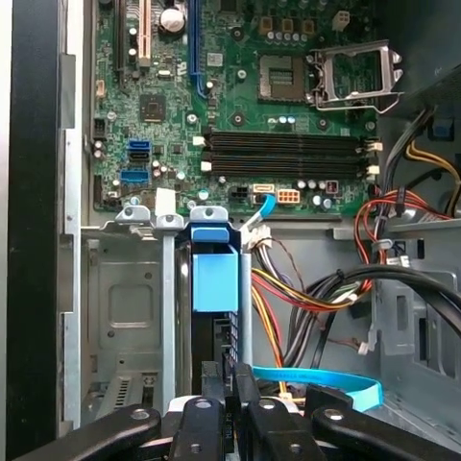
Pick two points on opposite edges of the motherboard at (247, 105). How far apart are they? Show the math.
Real size ≈ 24.2 cm
Edge pixels: (95, 100), (375, 111)
Size in pixels = sqrt((375 - 95)^2 + (111 - 100)^2) = 280 px
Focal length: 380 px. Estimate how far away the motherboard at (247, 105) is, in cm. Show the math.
Depth = focal length * real size / size in pixels = 380 * 24.2 / 280 = 32.8 cm
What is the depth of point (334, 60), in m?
0.330
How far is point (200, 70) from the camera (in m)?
0.320
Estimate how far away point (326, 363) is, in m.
0.337
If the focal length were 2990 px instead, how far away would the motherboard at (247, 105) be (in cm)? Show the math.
Depth = focal length * real size / size in pixels = 2990 * 24.2 / 280 = 258.4 cm
